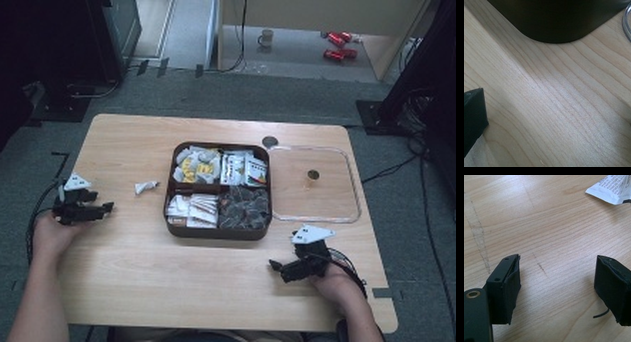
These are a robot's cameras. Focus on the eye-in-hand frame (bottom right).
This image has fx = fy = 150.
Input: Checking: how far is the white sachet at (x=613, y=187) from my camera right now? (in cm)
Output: roughly 14.1 centimeters
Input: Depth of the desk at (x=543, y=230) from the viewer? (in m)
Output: roughly 0.130 meters
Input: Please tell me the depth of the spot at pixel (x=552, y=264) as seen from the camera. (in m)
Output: roughly 0.117 meters
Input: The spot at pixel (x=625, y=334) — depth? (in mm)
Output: roughly 99 millimeters
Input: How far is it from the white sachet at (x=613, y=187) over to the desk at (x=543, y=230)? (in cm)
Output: roughly 7.9 centimeters
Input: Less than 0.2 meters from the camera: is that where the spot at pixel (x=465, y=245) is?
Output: yes
